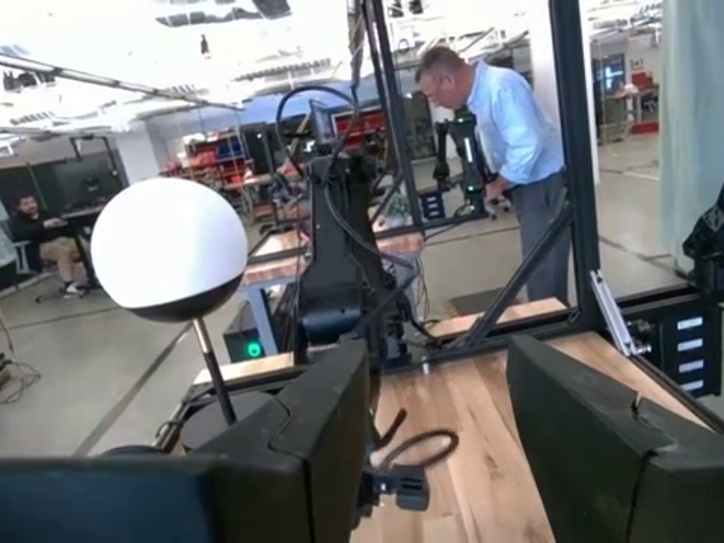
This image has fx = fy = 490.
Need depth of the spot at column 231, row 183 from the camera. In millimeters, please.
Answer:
4798 millimeters
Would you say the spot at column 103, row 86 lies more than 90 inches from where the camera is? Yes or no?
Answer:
Yes
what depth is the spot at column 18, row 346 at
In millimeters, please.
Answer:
4578 millimeters
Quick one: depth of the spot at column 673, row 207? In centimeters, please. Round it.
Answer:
307 centimeters
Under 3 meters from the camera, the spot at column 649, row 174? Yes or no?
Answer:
No
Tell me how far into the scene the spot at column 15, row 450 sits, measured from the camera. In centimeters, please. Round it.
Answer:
277 centimeters
